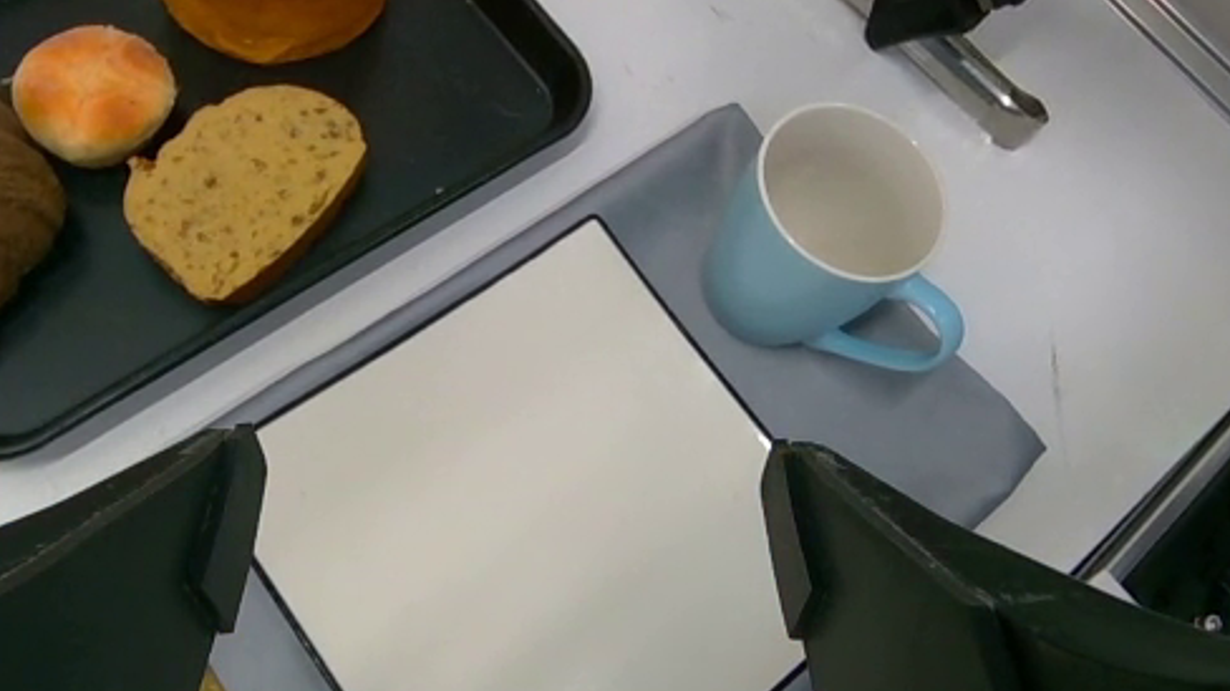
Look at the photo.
Q1. As the camera sees it, on which side, right or left, is the blue cup free to be touched without a sideways swipe also catching the round orange bun?
A1. Right

Q2. If the picture were gradually cropped from its left side, which of the round orange bun or the blue cup would survive longer?
A2. The blue cup

